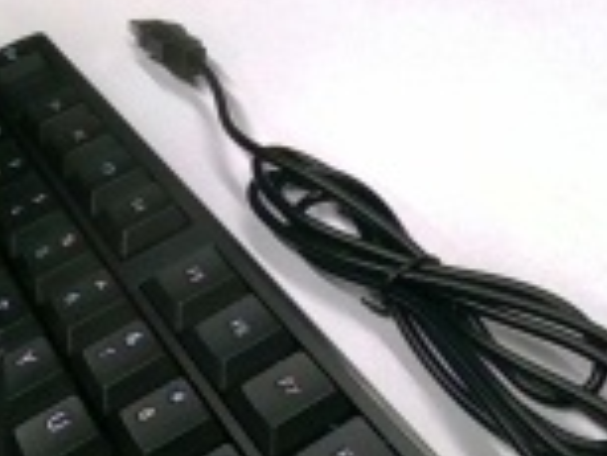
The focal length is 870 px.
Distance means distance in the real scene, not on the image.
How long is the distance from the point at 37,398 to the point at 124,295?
0.030 meters

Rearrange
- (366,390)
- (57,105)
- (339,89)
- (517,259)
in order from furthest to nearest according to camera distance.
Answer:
(339,89), (57,105), (517,259), (366,390)

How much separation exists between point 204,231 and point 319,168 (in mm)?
50

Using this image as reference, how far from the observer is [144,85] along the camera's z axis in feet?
0.937

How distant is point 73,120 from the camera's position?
0.775 ft

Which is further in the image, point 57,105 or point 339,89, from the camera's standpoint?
point 339,89

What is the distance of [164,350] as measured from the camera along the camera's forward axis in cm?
17.0

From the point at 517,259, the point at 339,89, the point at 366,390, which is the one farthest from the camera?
the point at 339,89

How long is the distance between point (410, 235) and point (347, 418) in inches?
2.85

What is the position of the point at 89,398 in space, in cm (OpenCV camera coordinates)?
(-4.4, 3.5, 17.1)

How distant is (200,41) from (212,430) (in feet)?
0.535

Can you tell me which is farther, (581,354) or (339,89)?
(339,89)

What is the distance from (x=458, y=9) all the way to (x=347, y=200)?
0.354 ft

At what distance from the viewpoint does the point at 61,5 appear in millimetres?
335

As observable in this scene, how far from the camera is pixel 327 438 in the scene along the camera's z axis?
0.150 m

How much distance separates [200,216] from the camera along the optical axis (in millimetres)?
206

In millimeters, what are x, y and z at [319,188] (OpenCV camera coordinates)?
(3, -10, 222)

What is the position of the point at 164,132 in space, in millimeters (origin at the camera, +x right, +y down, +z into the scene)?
(-43, -29, 266)

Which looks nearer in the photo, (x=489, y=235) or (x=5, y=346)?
(x=5, y=346)

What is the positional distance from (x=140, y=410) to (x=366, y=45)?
16.5 cm

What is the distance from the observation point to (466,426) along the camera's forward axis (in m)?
0.176

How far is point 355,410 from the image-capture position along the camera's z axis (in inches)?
6.21

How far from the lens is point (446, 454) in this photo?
0.171 metres
